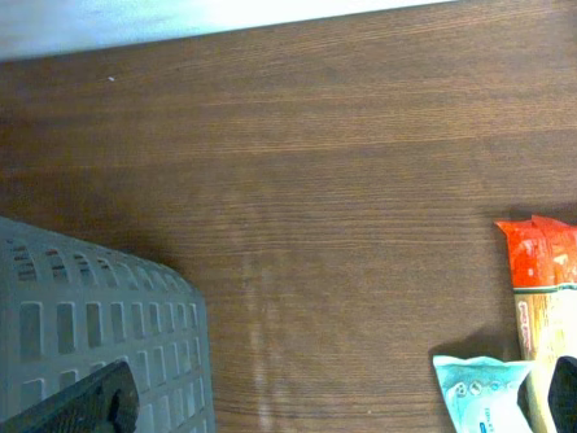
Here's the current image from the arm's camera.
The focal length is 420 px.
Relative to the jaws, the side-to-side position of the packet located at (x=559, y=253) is 0.178 m to the right.
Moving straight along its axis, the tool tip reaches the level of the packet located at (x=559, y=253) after 0.238 m.
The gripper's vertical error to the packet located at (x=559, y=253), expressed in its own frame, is 0.096 m down.
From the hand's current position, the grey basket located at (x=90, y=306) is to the left.
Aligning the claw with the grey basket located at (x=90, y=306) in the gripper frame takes 0.157 m to the left and 0.080 m down.
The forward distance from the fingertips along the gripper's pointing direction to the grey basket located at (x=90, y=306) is 0.139 m.
